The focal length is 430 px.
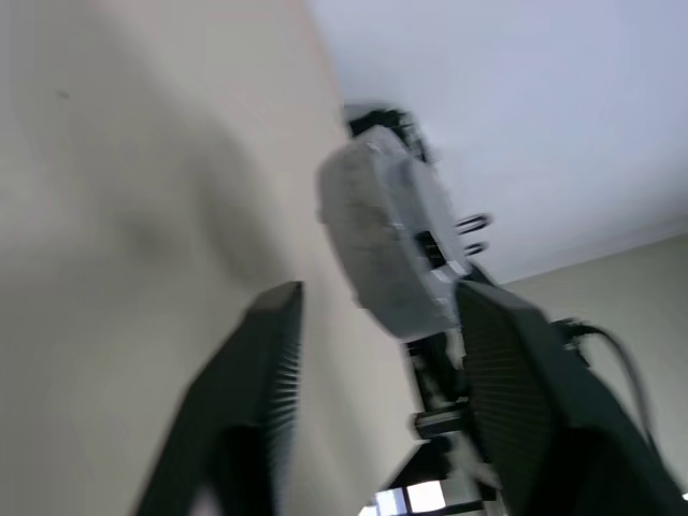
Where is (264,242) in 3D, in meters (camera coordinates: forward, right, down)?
(0.248, -0.045, -0.011)

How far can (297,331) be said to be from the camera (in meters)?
0.091

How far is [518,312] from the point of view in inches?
3.04

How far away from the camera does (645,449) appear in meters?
0.065

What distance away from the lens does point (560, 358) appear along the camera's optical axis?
68 mm

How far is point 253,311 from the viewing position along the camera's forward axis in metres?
0.081

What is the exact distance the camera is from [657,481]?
0.061 m

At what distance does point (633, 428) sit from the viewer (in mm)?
67

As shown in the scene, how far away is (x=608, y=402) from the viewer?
68mm

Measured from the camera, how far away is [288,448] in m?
0.078
